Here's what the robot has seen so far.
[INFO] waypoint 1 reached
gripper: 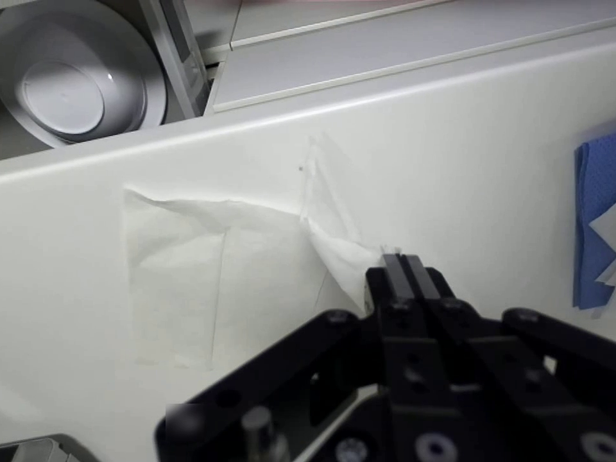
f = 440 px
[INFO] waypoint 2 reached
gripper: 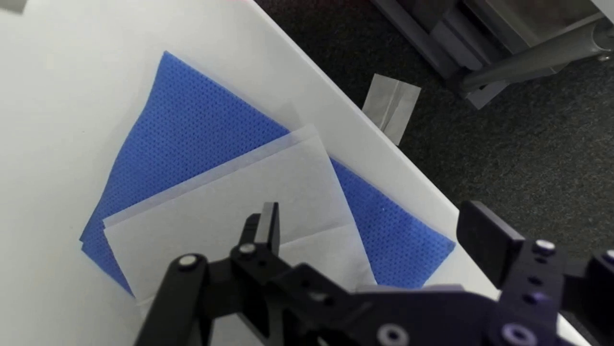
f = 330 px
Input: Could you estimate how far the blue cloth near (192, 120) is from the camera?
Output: Depth: 25.2 cm.
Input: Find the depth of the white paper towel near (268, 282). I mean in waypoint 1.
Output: 36.2 cm from the camera.
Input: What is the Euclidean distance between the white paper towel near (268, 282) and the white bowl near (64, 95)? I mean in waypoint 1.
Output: That's roughly 25.9 cm.
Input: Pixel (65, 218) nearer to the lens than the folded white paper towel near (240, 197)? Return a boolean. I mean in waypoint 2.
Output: False
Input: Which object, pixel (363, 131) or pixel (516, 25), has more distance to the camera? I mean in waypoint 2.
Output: The farther one is pixel (516, 25).
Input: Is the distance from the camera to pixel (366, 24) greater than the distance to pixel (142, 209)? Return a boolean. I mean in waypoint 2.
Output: True
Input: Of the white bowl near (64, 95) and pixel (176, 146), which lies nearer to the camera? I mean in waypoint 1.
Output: Pixel (176, 146) sits closer.
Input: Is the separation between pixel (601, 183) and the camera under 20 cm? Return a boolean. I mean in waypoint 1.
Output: False
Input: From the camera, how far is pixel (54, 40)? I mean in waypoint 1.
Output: About 39.9 cm.
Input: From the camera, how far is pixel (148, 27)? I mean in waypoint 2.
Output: Close to 25.3 cm.
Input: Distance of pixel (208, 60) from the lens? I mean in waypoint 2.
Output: Roughly 24.8 cm from the viewpoint.
